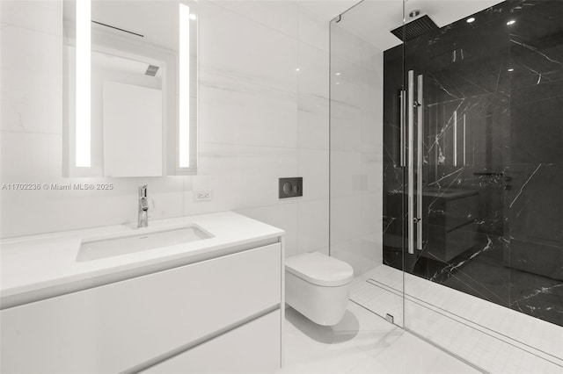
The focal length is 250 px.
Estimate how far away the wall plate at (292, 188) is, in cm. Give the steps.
Edges: (278, 188), (302, 188)
Real span ~ 18.1 cm
Span in the image = 302 - 278 = 24 px
Distance = focal length * real span / span in the image = 250 * 18.1 / 24 = 188.5 cm
